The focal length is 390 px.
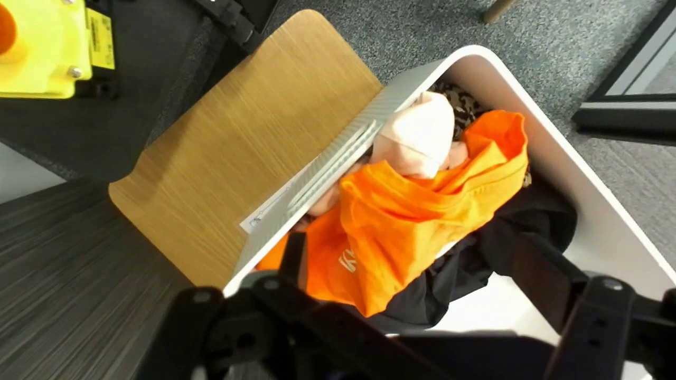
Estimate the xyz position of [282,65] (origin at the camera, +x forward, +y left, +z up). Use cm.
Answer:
(41.7, 6.1, 13.6)

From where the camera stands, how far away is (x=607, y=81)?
1.156 m

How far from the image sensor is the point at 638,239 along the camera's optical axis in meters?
0.347

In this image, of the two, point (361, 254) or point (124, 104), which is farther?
point (124, 104)

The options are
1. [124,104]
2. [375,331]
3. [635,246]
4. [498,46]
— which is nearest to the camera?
[375,331]

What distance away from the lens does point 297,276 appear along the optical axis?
0.126 meters

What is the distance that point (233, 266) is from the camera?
1.532 feet

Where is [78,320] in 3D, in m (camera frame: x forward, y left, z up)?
(0.478, 0.322, -0.158)

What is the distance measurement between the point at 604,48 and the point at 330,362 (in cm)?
140.6

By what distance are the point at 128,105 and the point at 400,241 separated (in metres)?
0.249

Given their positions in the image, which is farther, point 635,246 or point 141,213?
point 141,213

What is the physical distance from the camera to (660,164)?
1.253 meters

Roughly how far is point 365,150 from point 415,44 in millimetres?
910

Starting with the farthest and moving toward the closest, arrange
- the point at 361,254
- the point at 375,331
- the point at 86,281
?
the point at 86,281 > the point at 361,254 > the point at 375,331

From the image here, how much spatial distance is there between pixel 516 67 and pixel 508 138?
38.65 inches

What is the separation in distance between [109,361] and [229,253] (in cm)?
19.4

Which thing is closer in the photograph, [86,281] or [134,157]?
[134,157]

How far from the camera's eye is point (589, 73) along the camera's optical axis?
1.165m

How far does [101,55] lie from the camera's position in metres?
0.292

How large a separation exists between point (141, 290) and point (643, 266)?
0.651m

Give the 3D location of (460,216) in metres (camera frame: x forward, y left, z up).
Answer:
(0.273, -0.085, -0.017)

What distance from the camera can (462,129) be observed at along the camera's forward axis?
13.83 inches

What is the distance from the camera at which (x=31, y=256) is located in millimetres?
505
